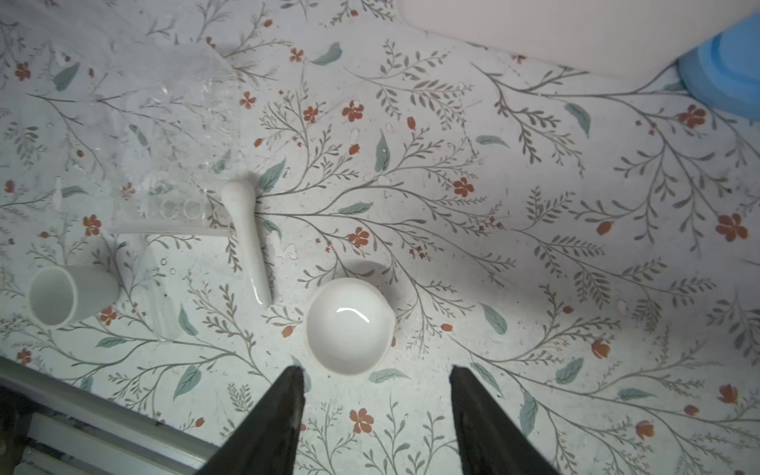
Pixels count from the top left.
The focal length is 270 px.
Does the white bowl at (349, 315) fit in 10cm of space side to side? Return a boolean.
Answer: true
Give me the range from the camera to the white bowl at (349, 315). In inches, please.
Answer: The white bowl at (349, 315) sits about 8.1in away.
